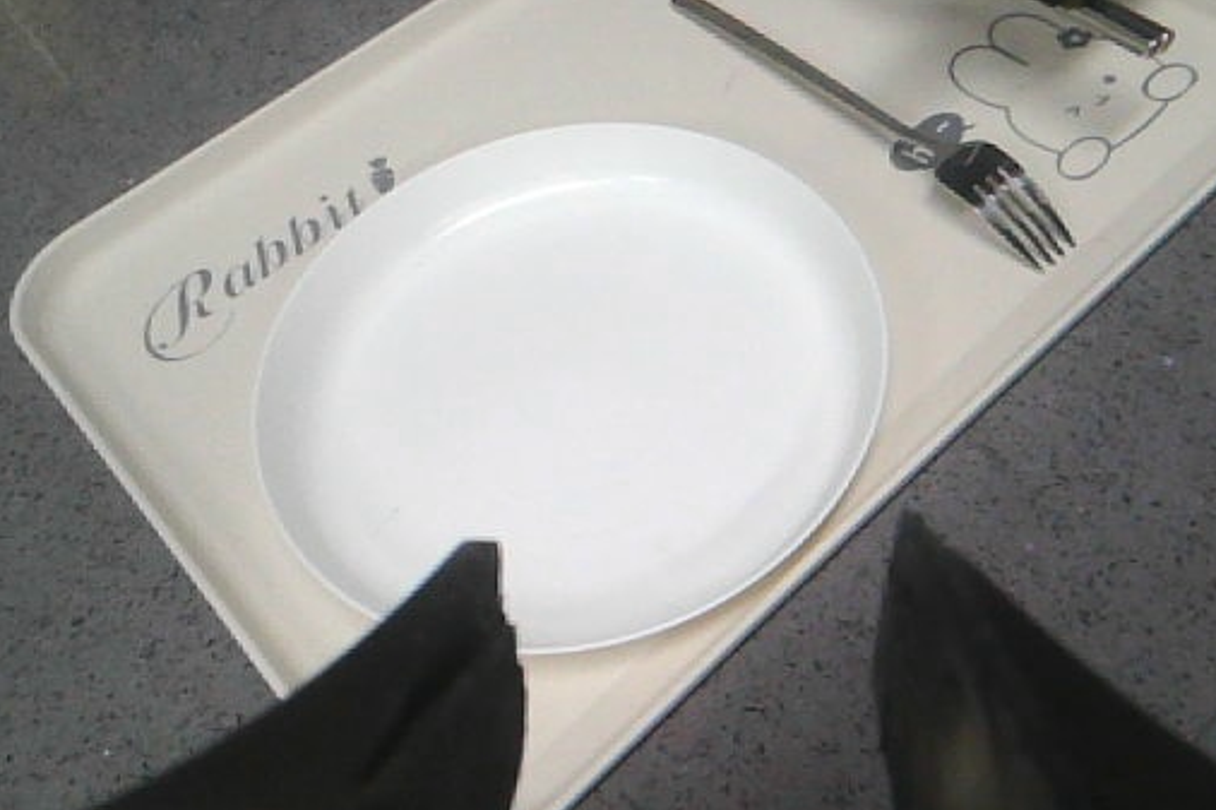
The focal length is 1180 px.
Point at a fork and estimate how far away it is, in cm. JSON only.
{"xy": [976, 169], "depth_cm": 37.2}
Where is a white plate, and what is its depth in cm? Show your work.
Pixel: (592, 349)
Edges: (259, 450), (883, 325)
Size in the image = √((883 - 259)² + (450 - 325)²) = 636 px
Actual size ≈ 18.3 cm
Depth = focal length × actual size / size in the image = 1180 × 18.3 / 636 = 34.0 cm
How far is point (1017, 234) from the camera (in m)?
0.368
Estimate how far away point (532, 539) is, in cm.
32.8
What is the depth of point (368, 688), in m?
0.086
